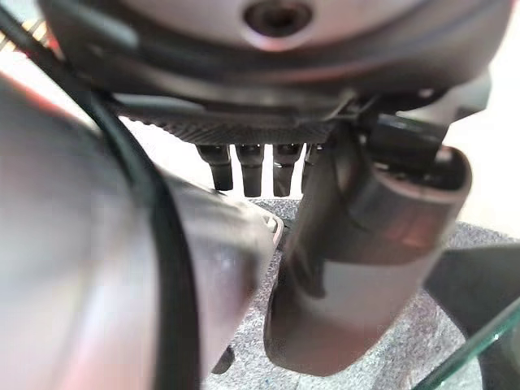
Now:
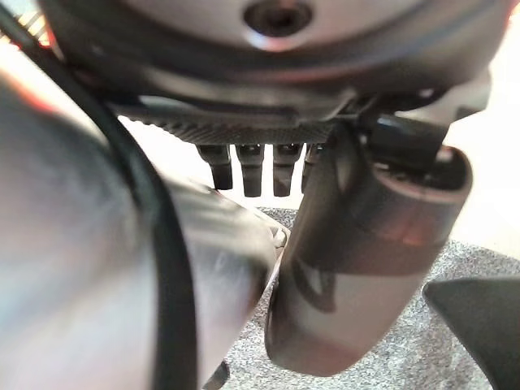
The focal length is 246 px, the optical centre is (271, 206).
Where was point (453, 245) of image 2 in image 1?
hidden
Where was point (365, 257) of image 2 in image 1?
on the gripper
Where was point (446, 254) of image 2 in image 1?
hidden
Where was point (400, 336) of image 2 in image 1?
hidden
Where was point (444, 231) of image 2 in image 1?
on the gripper
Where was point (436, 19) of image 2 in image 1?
on the gripper
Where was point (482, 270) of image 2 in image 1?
[460, 242]
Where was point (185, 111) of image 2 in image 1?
on the gripper
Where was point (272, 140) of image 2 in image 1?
on the gripper
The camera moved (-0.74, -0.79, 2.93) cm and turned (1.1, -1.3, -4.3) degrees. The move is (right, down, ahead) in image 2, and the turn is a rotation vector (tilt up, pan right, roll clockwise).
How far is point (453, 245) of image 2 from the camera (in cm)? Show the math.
In image 1: hidden, so can't triangulate
Estimated depth ≈ 48.9 cm
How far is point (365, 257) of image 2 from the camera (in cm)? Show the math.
In image 1: it moves with the camera, so can't triangulate
Estimated depth ≈ 6.3 cm
